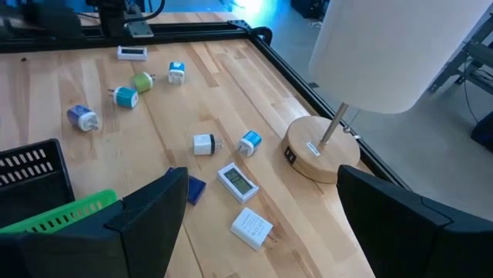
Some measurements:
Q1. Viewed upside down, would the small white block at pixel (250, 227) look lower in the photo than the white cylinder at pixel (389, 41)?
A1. no

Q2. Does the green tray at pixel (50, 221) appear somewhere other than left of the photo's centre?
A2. no

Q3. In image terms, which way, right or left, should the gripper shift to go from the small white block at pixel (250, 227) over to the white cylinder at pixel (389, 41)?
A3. right

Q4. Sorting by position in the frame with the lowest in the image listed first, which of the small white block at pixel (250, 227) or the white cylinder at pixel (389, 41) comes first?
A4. the small white block

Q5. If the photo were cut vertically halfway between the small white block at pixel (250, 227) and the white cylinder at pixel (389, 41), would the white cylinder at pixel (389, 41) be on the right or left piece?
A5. right

